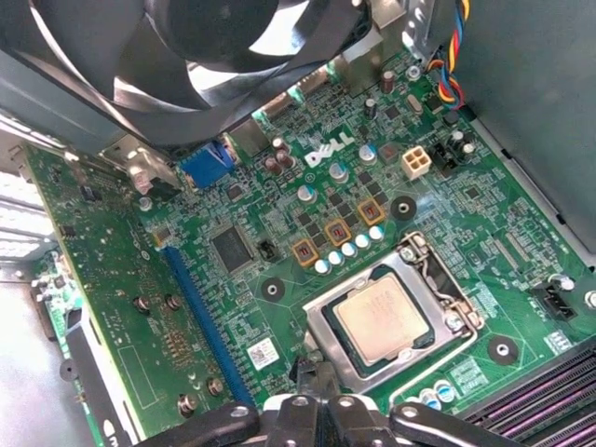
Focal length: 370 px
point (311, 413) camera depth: 95 mm.
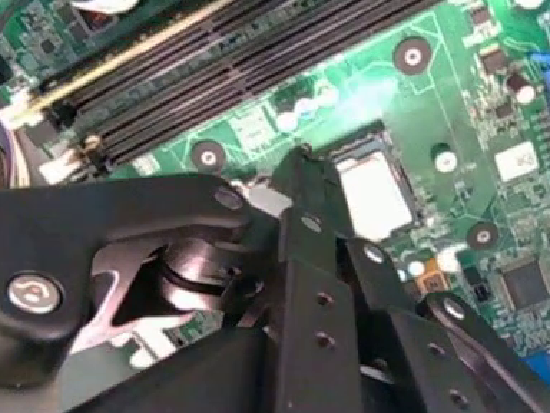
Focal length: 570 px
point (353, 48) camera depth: 178 mm.
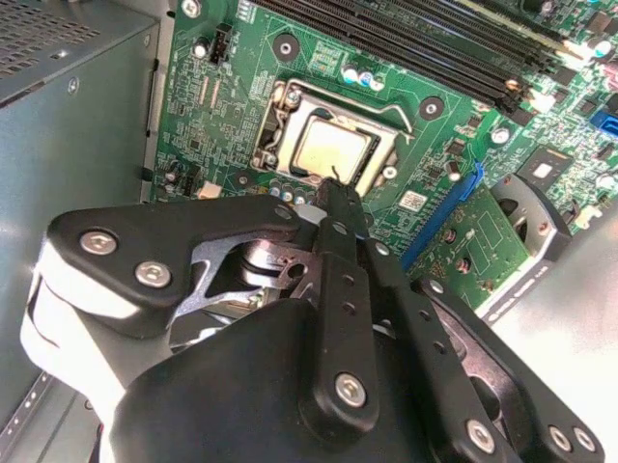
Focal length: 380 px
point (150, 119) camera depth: 209 mm.
